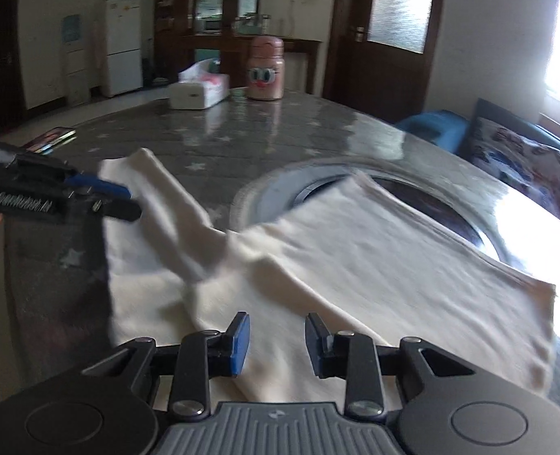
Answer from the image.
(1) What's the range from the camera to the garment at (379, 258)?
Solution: about 259 millimetres
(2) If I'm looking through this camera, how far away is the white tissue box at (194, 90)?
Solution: about 543 millimetres
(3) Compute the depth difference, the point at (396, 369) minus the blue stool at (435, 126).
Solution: about -1078 millimetres
